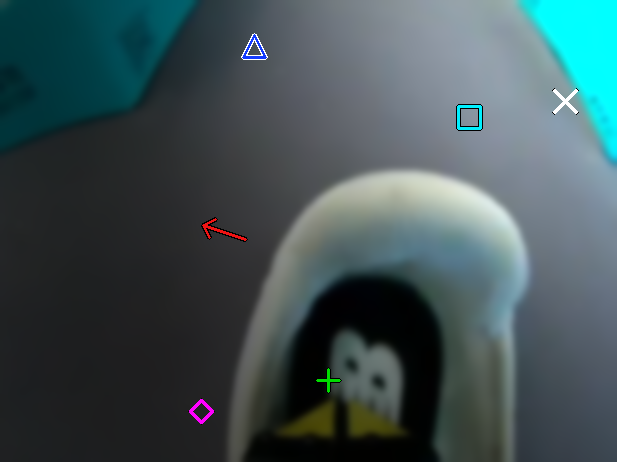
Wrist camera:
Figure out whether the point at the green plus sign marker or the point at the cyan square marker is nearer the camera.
The point at the green plus sign marker
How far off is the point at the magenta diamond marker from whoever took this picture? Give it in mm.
136 mm
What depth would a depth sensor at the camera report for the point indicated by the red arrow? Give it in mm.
170 mm
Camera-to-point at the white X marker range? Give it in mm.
218 mm
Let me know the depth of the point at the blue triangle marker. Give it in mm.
224 mm
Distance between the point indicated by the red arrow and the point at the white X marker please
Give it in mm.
337 mm
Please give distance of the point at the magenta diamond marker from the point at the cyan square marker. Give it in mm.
252 mm
